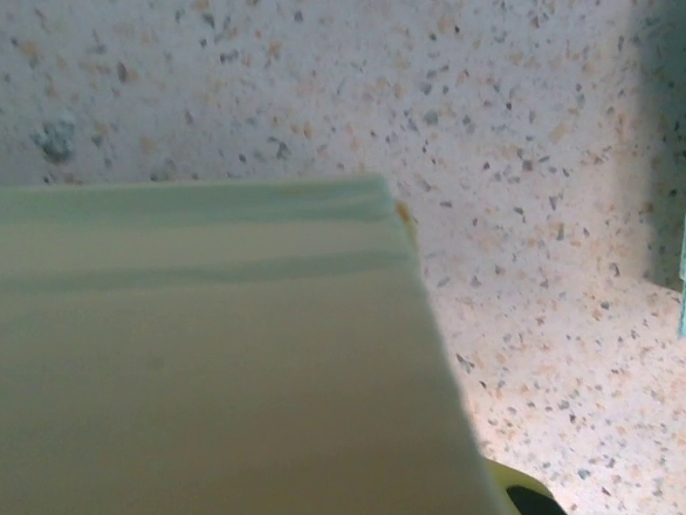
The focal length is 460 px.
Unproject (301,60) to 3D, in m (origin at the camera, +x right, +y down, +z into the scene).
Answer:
(-0.009, -0.044, 0.102)

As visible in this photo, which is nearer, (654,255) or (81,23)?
(81,23)

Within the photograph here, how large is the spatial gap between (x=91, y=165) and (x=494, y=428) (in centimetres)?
12.4

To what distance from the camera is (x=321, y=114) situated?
10.5cm

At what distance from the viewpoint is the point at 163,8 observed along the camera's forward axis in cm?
9.4

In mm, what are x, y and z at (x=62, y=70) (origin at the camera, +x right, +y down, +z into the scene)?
(-57, -38, 92)

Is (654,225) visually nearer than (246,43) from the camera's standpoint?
No

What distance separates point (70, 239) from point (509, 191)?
11.1cm

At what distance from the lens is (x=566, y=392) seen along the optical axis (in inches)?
5.28

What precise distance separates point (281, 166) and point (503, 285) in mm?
66

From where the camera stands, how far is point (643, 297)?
0.134m

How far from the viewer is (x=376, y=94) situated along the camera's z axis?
0.107 metres

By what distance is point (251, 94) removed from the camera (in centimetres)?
10.1

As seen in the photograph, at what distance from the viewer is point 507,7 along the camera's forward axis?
11.0 centimetres

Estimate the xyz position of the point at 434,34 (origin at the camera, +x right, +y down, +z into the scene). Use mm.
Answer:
(21, -52, 107)

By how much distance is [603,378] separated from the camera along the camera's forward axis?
136 millimetres

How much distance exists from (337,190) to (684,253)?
0.279 feet

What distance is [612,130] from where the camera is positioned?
0.400ft

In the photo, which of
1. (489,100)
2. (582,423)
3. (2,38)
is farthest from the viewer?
(582,423)

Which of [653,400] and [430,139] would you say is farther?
[653,400]

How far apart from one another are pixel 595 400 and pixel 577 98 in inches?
3.45

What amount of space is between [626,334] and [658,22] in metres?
0.085

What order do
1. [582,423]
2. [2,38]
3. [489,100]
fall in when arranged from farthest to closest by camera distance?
[582,423], [489,100], [2,38]
